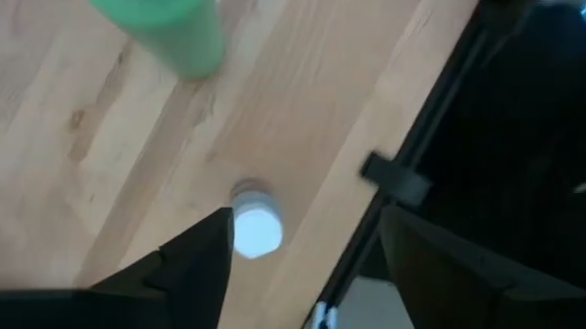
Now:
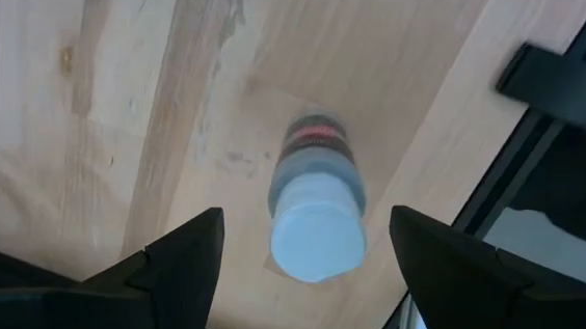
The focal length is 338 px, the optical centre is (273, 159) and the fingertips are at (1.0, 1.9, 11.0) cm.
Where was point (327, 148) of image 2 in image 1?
[263, 191]
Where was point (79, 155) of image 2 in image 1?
[63, 192]
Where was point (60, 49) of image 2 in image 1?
[74, 111]
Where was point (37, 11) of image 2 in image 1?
[65, 83]
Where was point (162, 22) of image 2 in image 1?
[158, 105]
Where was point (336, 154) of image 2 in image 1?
[268, 196]
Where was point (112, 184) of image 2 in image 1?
[85, 218]
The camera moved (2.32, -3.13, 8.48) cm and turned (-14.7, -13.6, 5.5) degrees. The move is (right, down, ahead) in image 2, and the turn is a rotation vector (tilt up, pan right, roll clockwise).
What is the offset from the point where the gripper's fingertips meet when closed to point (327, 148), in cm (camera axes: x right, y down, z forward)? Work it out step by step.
In image 1: (263, 191)
Lens distortion: small
Without the rotation = (263, 191) rotated by (14.7, 13.6, -5.5) degrees = (344, 100)
Shift in y = 100 - 148 = -48 px
Pixels from centre = 100 - 159 = -59 px
Depth = (focal length * move down - pixels from centre * move ahead) / shift = (338 * (-3.13) - (-59) * 8.48) / (-48) = (-1057.94 - (-500.32)) / (-48) = -557.62 / (-48) = 11.6 cm
Right of the camera = (x - centre x) * depth / focal length = (327 - 273) * 11.6 / 338 = 1.9 cm
Down from the camera = (y - centre y) * depth / focal length = (148 - 159) * 11.6 / 338 = -0.4 cm
Offset = (right, down, depth) - fingertips = (1.9, -0.4, 11.6) - (1.0, 1.9, 11.0) = (0.9, -2.3, 0.6) cm
If I closed now, would that point be between the fingertips? no
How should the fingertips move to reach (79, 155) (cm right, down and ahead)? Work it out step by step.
In image 1: (63, 192)
Lens distortion: small
Without the rotation = (63, 192) rotated by (14.7, 13.6, -5.5) degrees = (161, 120)
Shift in x = 161 - 79 = 82 px
Pixels from centre = 161 - 273 = -112 px
Depth = (focal length * move right - pixels from centre * move ahead) / shift = (338 * 2.32 - (-112) * 8.48) / 82 = (784.16 - (-949.76)) / 82 = 1733.92 / 82 = 21.1 cm
Right of the camera ≈ -12.3 cm
Down from the camera ≈ -0.3 cm
Offset = (right, down, depth) - fingertips = (-12.3, -0.3, 21.1) - (1.0, 1.9, 11.0) = (-13.3, -2.2, 10.1) cm
If I closed now, would that point be between the fingertips? no
